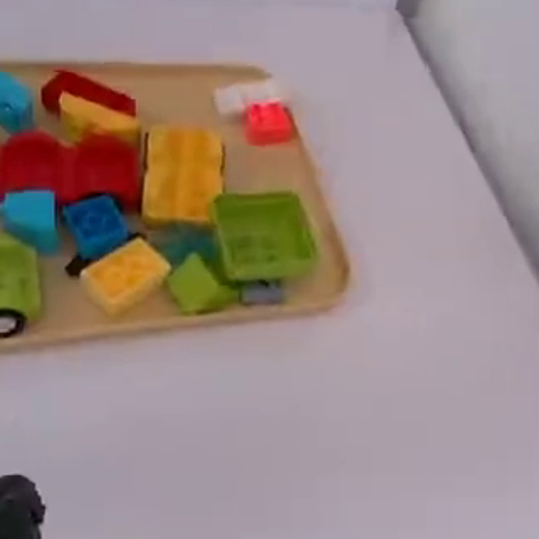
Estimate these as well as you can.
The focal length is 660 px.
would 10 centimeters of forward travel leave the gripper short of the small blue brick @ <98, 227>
Yes
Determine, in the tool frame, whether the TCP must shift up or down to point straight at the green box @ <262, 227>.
Down.
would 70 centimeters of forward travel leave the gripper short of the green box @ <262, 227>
No
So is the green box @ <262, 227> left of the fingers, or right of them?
Left!
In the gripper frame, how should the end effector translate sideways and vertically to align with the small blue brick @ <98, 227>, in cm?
17 centimeters to the left, then 9 centimeters down.
